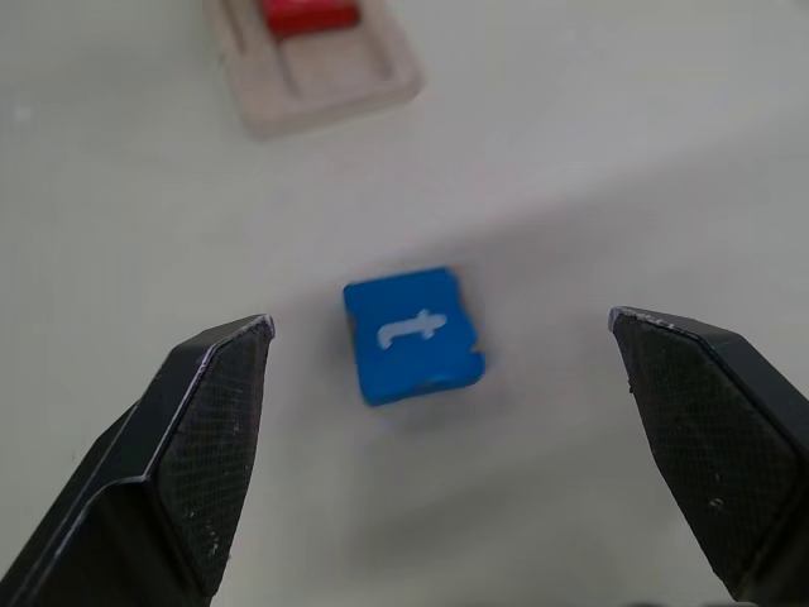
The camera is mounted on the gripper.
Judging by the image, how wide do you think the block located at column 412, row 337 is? 0.030 meters.
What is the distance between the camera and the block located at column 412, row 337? 0.122 meters.
